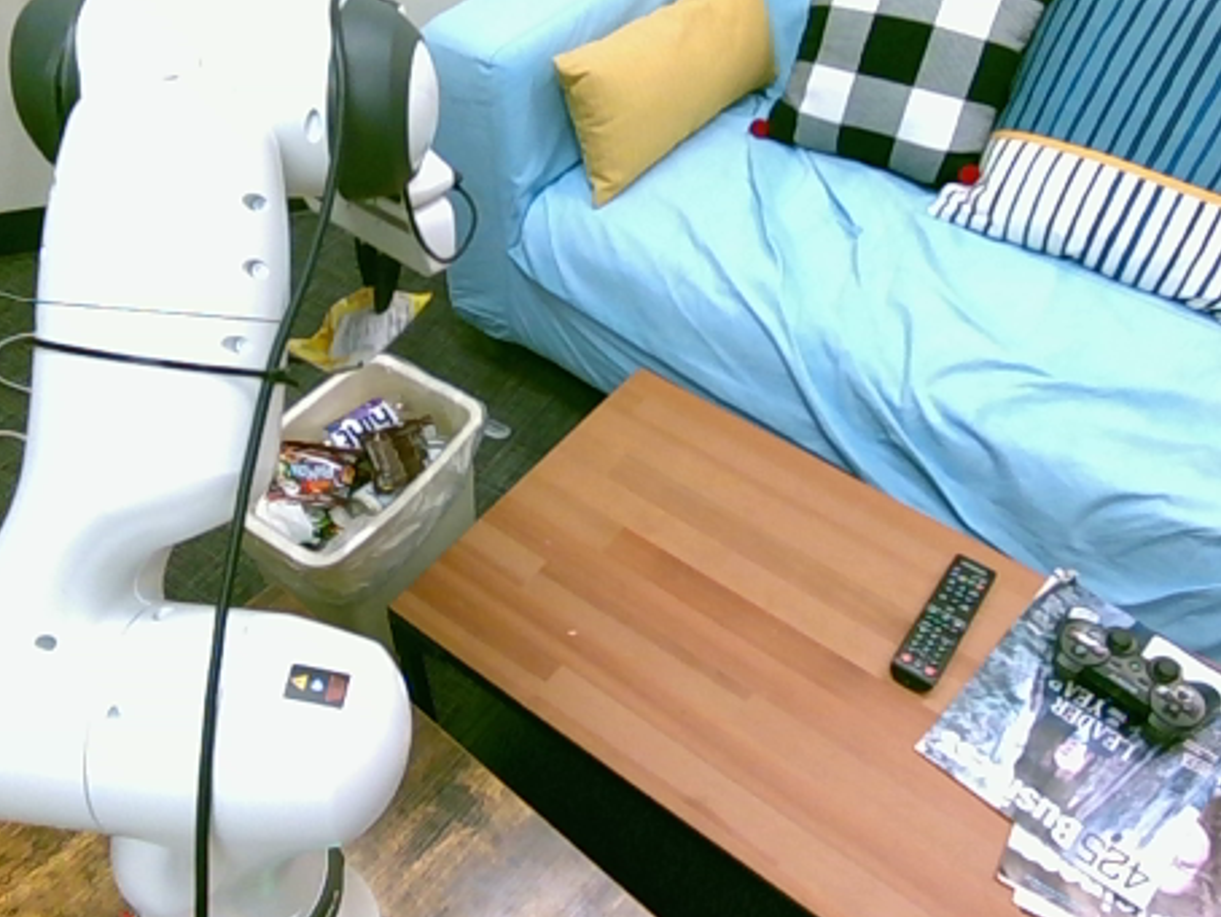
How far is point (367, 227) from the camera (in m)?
1.10
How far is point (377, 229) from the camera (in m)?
1.09
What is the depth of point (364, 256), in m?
1.15
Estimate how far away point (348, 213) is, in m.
1.11
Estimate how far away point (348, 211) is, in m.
1.11
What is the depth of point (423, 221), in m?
1.03
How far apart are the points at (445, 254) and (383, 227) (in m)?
0.07
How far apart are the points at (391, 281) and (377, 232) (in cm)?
7.7
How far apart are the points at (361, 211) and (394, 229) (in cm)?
5.0
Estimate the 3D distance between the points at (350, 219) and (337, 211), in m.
0.02
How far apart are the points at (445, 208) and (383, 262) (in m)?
0.12
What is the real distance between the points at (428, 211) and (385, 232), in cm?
6.9
